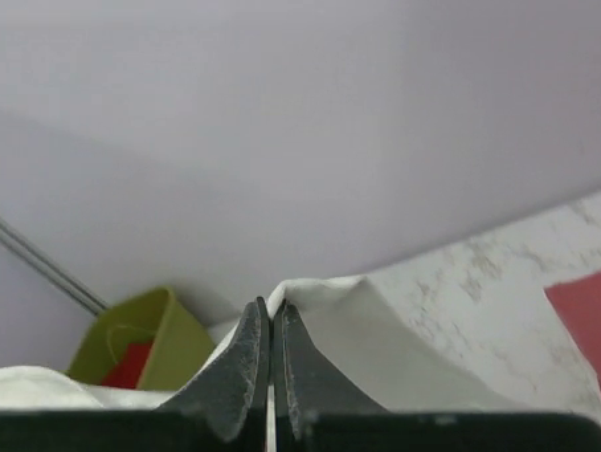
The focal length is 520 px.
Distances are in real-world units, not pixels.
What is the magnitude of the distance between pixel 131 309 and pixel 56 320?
0.155m

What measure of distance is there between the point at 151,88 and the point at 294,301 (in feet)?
2.271

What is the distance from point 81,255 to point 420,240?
67.3 cm

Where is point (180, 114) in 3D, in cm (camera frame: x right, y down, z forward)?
(-18.4, -17.0, 79.3)

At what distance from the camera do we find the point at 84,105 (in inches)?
31.45

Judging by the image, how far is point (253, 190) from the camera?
0.880 m

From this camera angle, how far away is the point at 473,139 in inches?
30.50

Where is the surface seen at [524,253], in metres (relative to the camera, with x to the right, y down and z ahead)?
(0.342, 0.043, 0.800)

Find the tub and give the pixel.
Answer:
[143,336]

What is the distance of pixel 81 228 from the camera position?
3.243ft

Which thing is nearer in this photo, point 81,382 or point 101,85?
point 101,85

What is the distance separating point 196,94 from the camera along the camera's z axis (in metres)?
0.767

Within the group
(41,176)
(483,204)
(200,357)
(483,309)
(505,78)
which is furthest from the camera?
(200,357)

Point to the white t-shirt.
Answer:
(348, 309)

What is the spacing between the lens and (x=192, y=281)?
105.9 cm

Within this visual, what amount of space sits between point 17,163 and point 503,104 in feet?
2.621

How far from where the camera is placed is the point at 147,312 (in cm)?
110.2

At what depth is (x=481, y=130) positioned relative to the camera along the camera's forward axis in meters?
0.763

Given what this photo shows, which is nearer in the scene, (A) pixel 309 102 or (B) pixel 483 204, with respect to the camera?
(A) pixel 309 102
